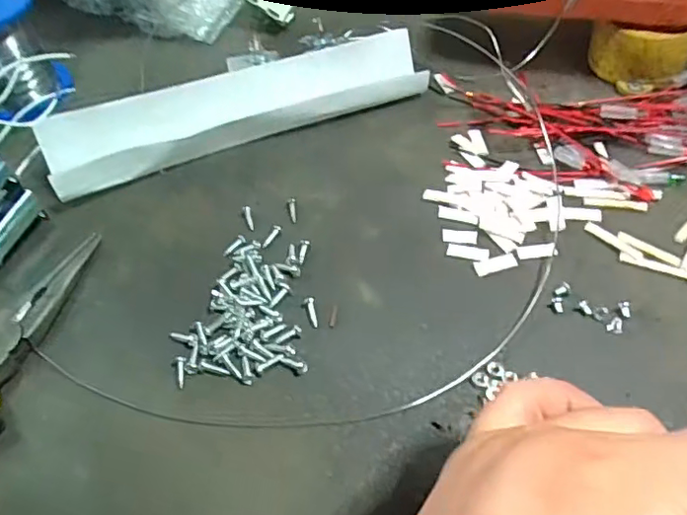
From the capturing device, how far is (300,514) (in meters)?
0.222

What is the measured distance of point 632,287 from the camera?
27.5 centimetres

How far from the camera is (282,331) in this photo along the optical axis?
26.9 centimetres

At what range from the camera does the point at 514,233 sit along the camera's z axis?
29.9 centimetres

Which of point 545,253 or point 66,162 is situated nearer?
point 545,253

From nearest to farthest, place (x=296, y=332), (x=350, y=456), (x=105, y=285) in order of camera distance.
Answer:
(x=350, y=456)
(x=296, y=332)
(x=105, y=285)

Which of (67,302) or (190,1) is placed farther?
(190,1)

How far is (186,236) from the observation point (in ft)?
1.026

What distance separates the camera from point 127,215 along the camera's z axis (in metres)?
0.330

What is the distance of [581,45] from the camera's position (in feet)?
1.263

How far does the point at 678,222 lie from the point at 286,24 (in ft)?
0.970

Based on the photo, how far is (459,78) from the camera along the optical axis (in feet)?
1.290

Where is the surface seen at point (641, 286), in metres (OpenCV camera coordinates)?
(0.140, 0.014, 0.275)

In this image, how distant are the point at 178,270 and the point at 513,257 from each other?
168 millimetres

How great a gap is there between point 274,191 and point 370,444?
15.3 cm

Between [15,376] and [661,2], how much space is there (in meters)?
0.382

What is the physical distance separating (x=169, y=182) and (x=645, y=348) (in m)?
0.263

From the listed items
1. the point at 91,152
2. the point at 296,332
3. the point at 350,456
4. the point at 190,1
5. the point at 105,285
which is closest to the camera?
the point at 350,456

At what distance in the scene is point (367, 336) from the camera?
26.9cm

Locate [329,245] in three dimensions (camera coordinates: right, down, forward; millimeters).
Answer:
(-7, -6, 304)

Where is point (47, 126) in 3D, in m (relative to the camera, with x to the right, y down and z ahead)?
(-0.162, -0.072, 0.322)

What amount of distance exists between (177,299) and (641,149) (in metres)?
0.264

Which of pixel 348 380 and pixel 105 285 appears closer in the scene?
pixel 348 380
